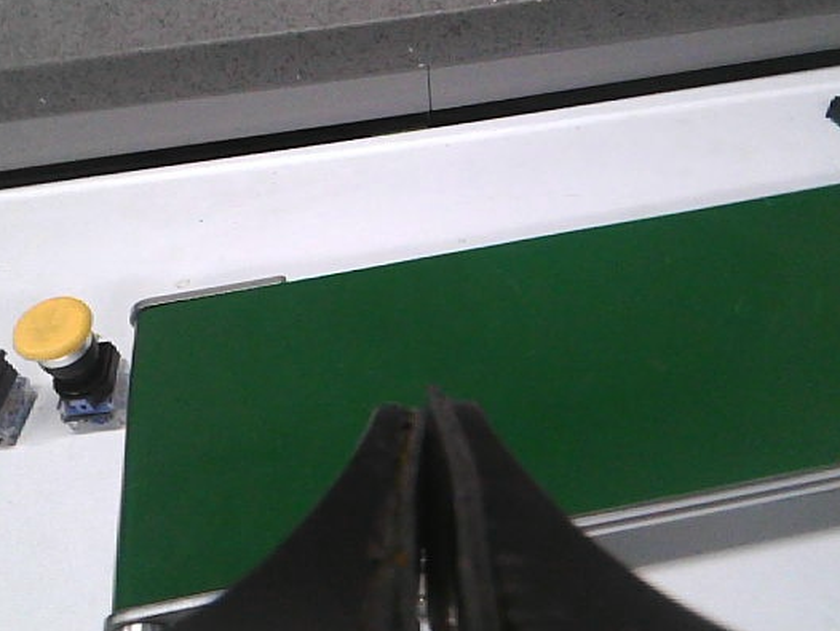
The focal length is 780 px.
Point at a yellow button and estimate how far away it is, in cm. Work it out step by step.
Location: (53, 331)
Edges: (15, 329), (91, 329)
Span in the image = 91 - 15 = 76 px
Real span ~ 3.7 cm
Distance = focal length * real span / span in the image = 780 * 3.7 / 76 = 38.0 cm
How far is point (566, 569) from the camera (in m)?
0.073
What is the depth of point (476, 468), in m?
0.095
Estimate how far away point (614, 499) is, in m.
0.318
